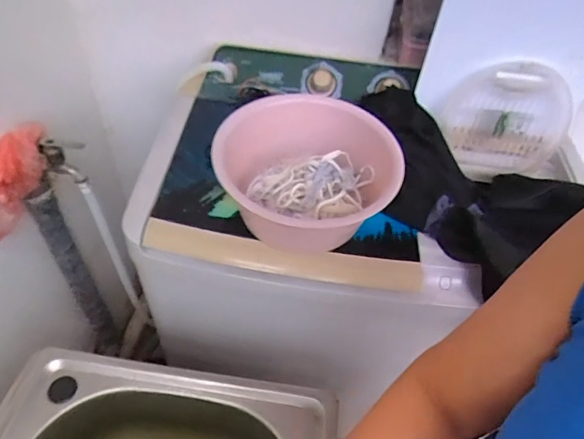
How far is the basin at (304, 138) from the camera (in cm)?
63.2
